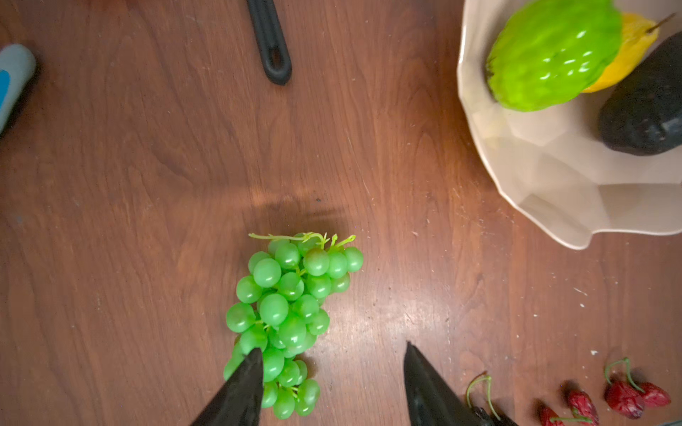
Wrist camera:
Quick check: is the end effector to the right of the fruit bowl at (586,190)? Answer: No.
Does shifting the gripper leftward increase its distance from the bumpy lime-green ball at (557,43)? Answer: Yes.
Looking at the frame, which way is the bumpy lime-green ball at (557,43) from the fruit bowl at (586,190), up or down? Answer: Up.
